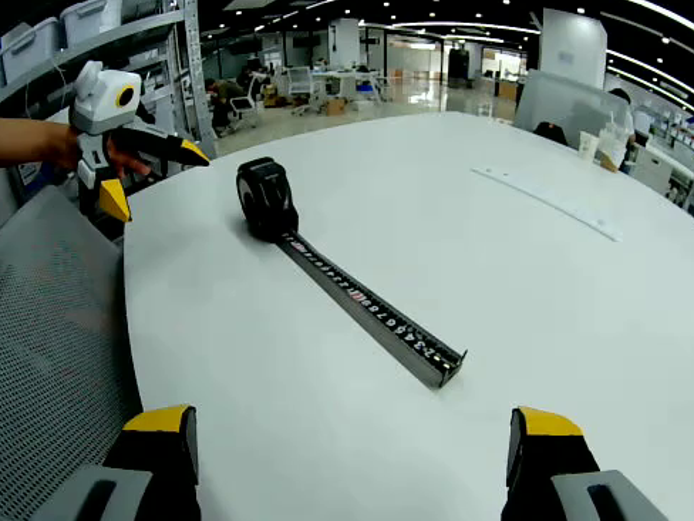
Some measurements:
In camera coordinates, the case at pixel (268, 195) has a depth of 0.310 meters.
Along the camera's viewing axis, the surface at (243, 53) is 4.484 meters out.
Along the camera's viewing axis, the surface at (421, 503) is 0.124 meters out.
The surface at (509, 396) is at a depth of 0.173 meters.
